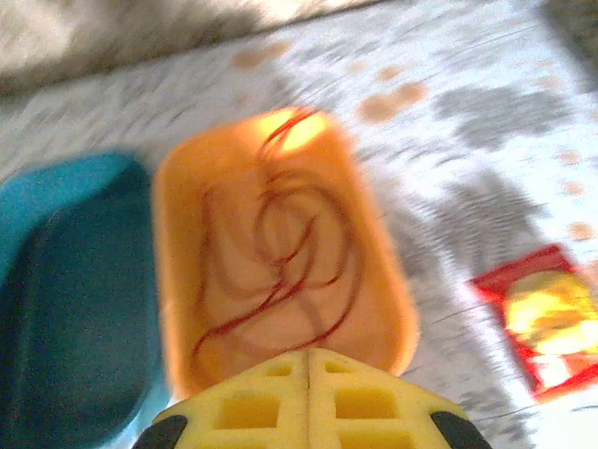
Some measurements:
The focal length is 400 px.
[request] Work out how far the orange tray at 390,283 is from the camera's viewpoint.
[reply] Depth: 10.6 inches.
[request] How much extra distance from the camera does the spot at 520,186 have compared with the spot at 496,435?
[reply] 3.3 inches, approximately.
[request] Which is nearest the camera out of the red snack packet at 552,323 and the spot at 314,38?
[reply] The red snack packet at 552,323 is closer to the camera.
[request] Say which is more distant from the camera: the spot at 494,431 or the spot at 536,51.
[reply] The spot at 536,51, it's more distant.
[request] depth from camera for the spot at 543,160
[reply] The depth is 14.3 inches.
